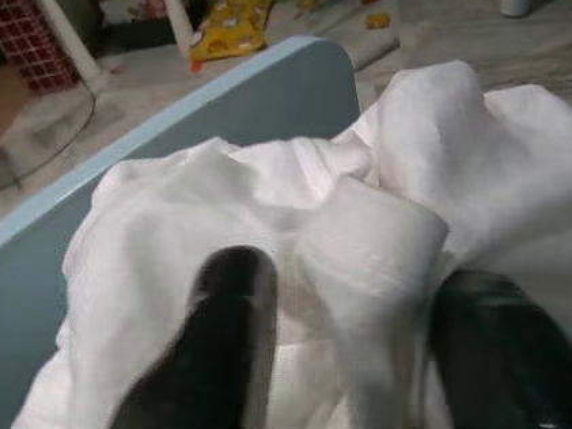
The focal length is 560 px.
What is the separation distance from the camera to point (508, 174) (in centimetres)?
11.6

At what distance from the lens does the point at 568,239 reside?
11.2cm

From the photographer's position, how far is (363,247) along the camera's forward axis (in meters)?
0.089

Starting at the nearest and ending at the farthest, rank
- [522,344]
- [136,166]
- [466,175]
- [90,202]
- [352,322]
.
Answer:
[522,344], [352,322], [466,175], [136,166], [90,202]

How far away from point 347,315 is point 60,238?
27.1 cm

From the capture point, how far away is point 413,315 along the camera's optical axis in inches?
3.43

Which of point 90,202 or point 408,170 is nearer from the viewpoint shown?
point 408,170

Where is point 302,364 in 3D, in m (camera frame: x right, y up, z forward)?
(0.003, -0.030, 0.110)

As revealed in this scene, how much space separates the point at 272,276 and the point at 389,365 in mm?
25

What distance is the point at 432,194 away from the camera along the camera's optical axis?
0.106 m

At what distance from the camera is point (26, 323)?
0.321m

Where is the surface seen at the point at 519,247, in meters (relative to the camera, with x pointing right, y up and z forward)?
(0.046, -0.007, 0.106)

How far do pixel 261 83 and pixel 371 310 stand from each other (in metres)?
0.319

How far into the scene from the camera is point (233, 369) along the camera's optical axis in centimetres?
6.5

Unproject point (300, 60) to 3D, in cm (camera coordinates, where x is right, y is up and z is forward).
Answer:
(1.1, 10.9, 40.3)

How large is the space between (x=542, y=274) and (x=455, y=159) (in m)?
0.029

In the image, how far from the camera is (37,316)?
32.3cm

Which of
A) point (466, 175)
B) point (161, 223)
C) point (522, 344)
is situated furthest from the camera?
point (161, 223)

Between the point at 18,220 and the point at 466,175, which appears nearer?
the point at 466,175

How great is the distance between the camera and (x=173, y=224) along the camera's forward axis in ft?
0.543

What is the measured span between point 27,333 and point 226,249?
28.1 centimetres

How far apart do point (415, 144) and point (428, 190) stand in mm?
14

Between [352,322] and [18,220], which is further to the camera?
[18,220]
